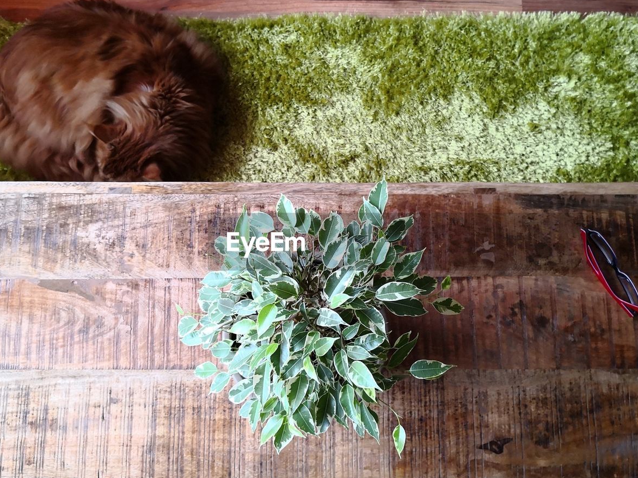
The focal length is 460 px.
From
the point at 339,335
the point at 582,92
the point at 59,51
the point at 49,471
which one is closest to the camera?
the point at 339,335

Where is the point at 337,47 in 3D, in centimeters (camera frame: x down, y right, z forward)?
(-58, 6, 138)

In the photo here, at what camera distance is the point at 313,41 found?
1383 millimetres

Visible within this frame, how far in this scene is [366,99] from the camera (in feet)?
4.46

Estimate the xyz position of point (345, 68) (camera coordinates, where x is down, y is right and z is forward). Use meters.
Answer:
(-0.51, 0.08, 1.37)

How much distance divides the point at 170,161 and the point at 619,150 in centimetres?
129

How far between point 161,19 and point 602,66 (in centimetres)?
131

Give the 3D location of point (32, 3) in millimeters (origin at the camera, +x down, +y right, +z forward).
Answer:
(-769, -933, 1475)

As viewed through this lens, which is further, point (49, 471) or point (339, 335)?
point (49, 471)

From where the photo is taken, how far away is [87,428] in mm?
850

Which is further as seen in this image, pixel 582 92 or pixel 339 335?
pixel 582 92

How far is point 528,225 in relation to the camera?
3.04 feet

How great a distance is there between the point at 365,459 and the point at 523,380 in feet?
1.10

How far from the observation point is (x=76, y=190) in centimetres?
93

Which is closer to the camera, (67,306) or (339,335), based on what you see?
(339,335)

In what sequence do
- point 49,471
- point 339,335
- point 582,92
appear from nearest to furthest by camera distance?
point 339,335, point 49,471, point 582,92

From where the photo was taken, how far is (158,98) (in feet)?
3.85

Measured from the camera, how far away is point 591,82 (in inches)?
54.4

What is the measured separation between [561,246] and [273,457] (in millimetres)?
697

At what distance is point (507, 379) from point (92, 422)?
2.60 ft

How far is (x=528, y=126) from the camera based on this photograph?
1353mm

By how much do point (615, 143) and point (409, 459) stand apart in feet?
3.68

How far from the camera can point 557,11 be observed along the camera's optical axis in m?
1.50
